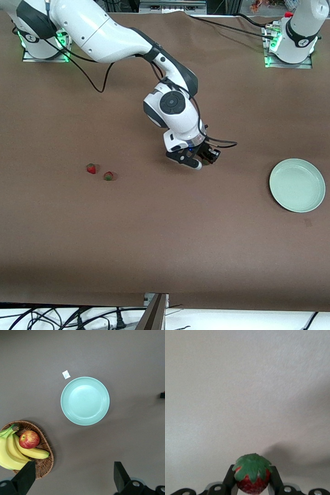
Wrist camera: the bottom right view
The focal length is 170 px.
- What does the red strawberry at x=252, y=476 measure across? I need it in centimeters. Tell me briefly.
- Width-wise, the red strawberry at x=252, y=476 comes in at 3.1 centimeters.
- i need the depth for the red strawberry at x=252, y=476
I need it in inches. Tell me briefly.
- The estimated depth of the red strawberry at x=252, y=476 from the camera is 5.3 inches.
